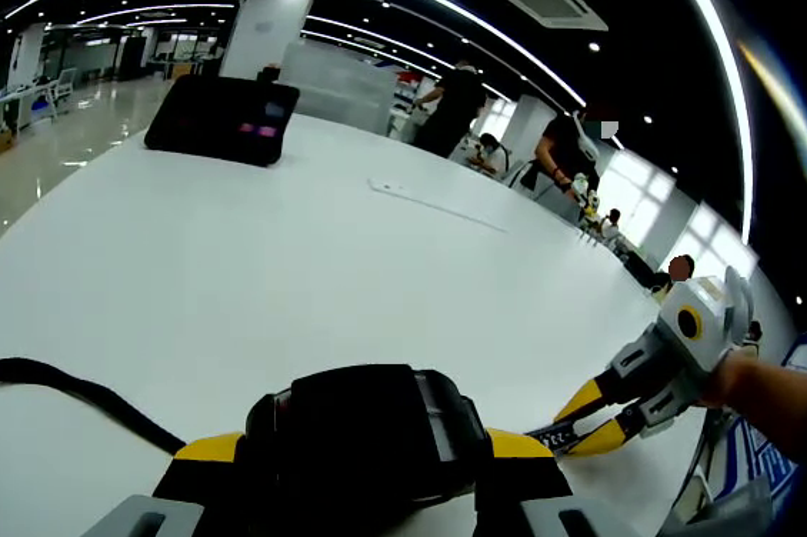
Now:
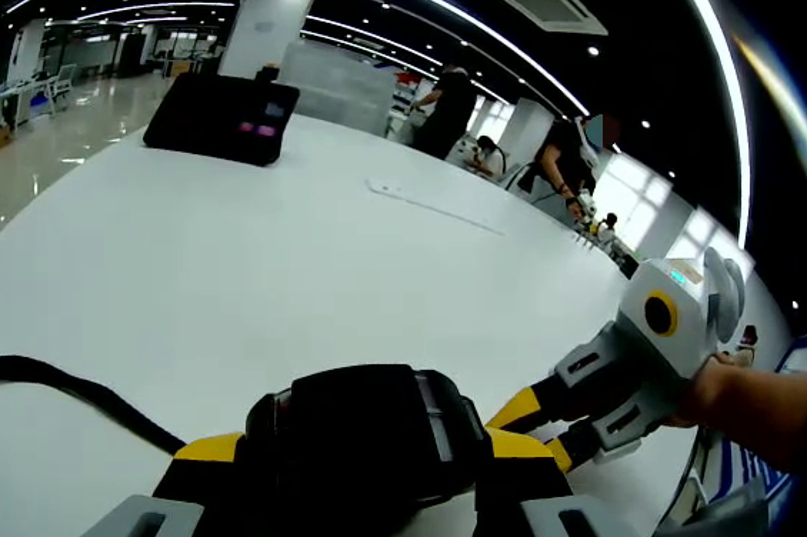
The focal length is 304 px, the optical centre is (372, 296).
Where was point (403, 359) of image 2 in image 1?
[403, 359]
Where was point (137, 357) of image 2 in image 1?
[139, 358]
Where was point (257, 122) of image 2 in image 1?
[258, 122]
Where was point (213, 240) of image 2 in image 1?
[214, 241]
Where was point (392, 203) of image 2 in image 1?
[394, 202]
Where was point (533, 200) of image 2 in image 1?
[535, 196]
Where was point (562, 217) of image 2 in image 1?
[566, 214]
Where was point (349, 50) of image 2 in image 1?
[350, 50]
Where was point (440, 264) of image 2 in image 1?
[442, 263]
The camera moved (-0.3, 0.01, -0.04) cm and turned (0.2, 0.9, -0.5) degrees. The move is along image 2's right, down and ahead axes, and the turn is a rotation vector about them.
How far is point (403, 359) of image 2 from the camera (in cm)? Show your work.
Same point in image 1: (403, 359)
Lens distortion: small
Corrected for the turn = (403, 359) rotated by (-0.2, -0.9, 0.5) degrees = (398, 360)
Disparity in x = 398 - 403 = -5 px, too small to triangulate
Depth: about 21.5 cm
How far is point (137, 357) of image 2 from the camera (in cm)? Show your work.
Same point in image 1: (139, 358)
Lens distortion: too large to triangulate
Depth: about 13.3 cm
